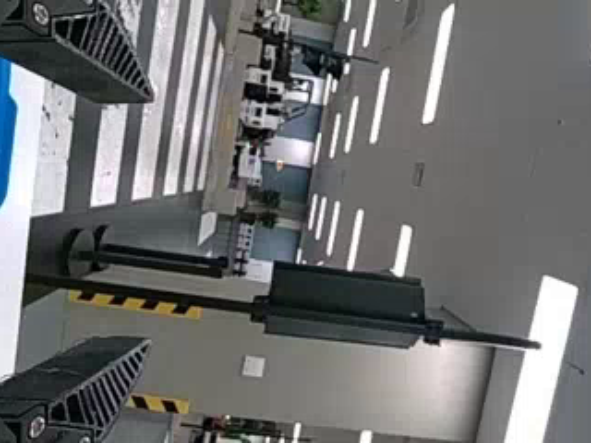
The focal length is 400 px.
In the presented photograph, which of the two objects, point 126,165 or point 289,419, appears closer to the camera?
point 289,419

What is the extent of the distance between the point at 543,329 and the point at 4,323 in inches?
92.90

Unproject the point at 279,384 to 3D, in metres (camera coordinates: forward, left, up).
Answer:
(2.434, 0.095, -0.997)

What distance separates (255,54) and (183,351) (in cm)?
531.7

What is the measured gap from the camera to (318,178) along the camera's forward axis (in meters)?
10.134

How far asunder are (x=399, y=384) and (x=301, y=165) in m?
8.054

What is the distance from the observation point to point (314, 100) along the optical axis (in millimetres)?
9904

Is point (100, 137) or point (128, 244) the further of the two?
point (128, 244)

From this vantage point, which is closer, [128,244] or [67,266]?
[67,266]

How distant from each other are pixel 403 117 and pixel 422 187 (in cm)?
131.6

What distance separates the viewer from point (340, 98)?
30.599 ft

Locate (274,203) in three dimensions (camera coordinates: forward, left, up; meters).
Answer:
(10.137, 0.532, 0.445)

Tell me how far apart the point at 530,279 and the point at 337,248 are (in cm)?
525.9

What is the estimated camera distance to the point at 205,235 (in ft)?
22.509

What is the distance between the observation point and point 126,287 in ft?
5.431

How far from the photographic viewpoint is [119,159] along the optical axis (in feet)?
9.003

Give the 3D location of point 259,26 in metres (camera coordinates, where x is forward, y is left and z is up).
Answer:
(7.266, 0.655, 3.568)

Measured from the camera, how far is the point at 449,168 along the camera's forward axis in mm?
3488

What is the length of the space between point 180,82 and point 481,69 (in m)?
2.701

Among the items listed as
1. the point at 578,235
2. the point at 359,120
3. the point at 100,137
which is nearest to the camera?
the point at 578,235

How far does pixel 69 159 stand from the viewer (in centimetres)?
209.2

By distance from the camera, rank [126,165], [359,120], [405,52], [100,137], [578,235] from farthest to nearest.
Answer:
[359,120], [405,52], [126,165], [100,137], [578,235]

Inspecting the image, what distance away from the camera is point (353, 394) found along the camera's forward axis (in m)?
2.464
